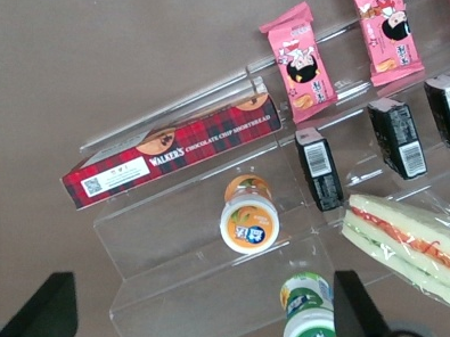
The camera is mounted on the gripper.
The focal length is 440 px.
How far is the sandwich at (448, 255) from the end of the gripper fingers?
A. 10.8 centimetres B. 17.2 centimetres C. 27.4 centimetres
C
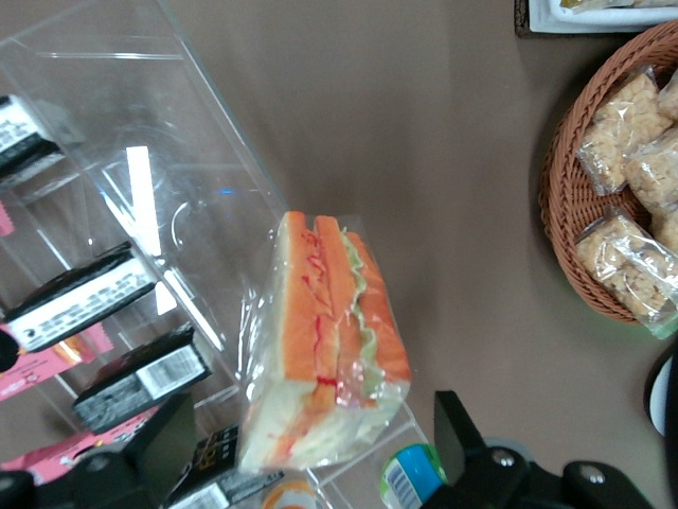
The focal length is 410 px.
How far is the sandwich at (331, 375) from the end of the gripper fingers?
2.5 centimetres
